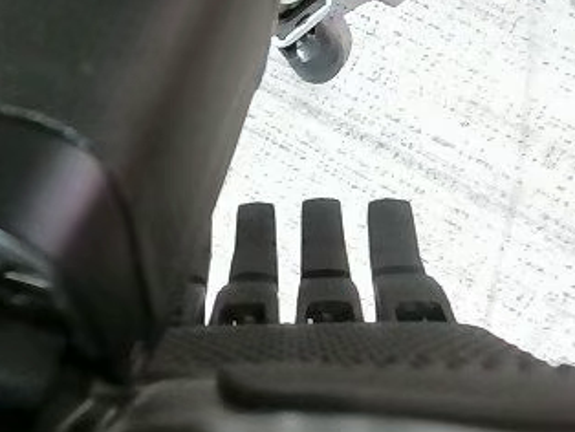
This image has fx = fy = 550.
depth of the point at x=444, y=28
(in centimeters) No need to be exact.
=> About 67 cm.
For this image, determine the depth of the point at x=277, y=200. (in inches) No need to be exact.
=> About 28 in.
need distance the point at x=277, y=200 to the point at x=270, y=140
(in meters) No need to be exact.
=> About 0.08 m.
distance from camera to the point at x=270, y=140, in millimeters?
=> About 698 mm.
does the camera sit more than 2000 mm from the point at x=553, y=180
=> No.
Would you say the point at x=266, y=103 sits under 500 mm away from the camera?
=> No.
